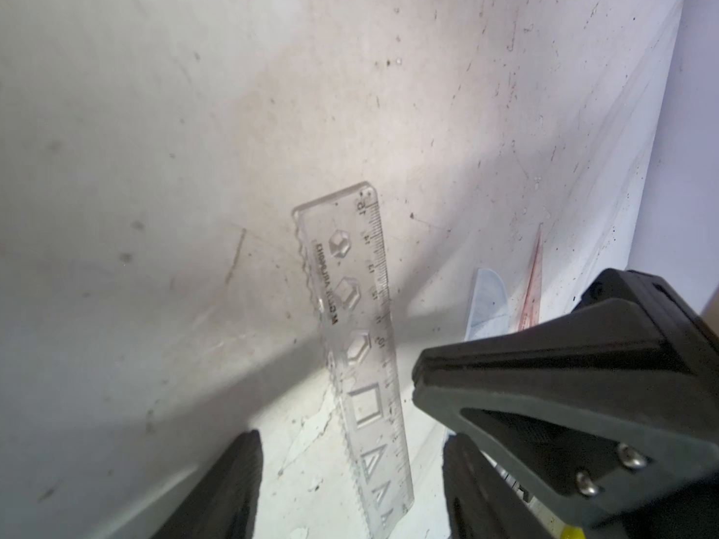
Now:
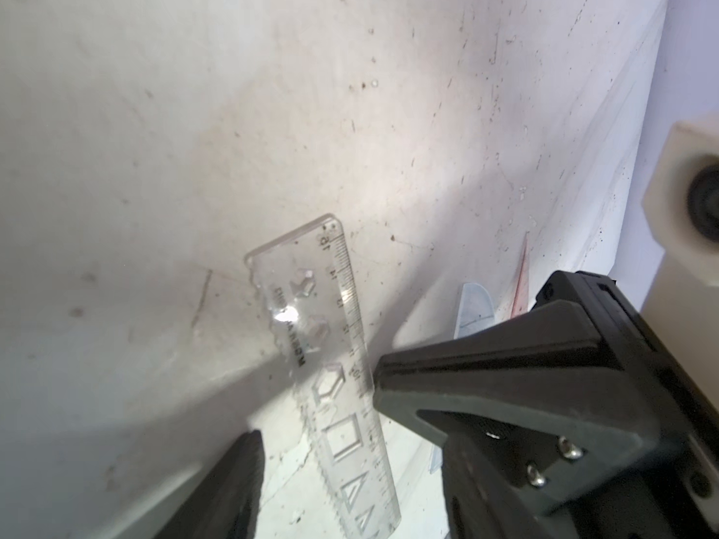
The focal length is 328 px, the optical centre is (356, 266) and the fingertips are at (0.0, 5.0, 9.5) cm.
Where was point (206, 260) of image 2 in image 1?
[241, 219]
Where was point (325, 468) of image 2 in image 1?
[349, 432]
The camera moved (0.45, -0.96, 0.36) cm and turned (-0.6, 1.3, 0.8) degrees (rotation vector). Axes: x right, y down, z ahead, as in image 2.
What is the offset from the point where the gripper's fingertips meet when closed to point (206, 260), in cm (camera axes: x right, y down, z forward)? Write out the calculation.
Match in image 1: (241, 219)
Lens distortion: small, but non-square pixels can throw off triangulation
Estimated depth: about 7.5 cm
Right of the camera = (x - centre x) * depth / focal length = (206 - 356) * 7.5 / 328 = -3.4 cm
Down from the camera = (y - centre y) * depth / focal length = (260 - 266) * 7.5 / 328 = -0.1 cm
From the fingertips = (right, down, depth) - fingertips = (-3.4, -0.1, 7.5) - (0.0, 5.0, 9.5) = (-3.4, -5.1, -2.0) cm
If I closed now, would that point be between the fingertips? no
